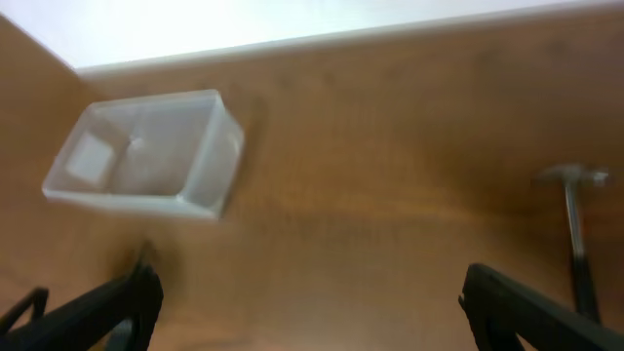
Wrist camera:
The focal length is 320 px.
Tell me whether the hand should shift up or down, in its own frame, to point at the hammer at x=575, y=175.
Down.
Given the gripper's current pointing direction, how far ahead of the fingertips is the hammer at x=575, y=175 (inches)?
Roughly 9.9 in.
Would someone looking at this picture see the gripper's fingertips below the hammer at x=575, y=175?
Yes.
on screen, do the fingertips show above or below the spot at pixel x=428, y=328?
Above.
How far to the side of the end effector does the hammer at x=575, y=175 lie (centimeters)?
Right: 30.0 cm.
